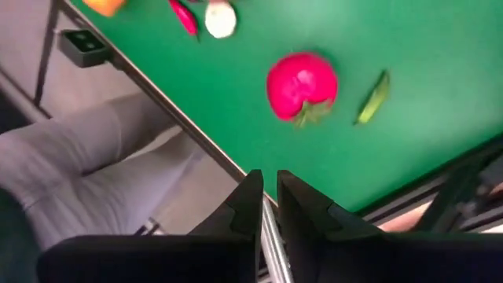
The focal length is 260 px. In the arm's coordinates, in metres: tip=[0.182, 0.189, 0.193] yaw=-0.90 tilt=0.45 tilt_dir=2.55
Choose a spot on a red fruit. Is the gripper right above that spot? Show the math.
Red fruit: pixel (301, 77)
Going straight down, the gripper lands at: (334, 87)
Error right in the picture ≈ -0.028 m
Error up in the picture ≈ 0.010 m
Picture right, in the arm's axes = (cos(yaw), sin(yaw)) = (cos(-0.90), sin(-0.90)) = (0.622, -0.783)
Picture up, in the arm's axes = (-sin(yaw), cos(yaw)) = (0.783, 0.622)
Move = error right * picture right + error up * picture up = -0.028 * (0.622, -0.783) + 0.010 * (0.783, 0.622) = (-0.010, 0.028) m
New position = tip + move = (0.182, 0.189) + (-0.010, 0.028) = (0.172, 0.217) m
Distance to move = sqrt((-0.010)^2 + 0.028^2) = 0.030 m
Lined up (within 0.02 m)? 0.030 >= 0.02, so no
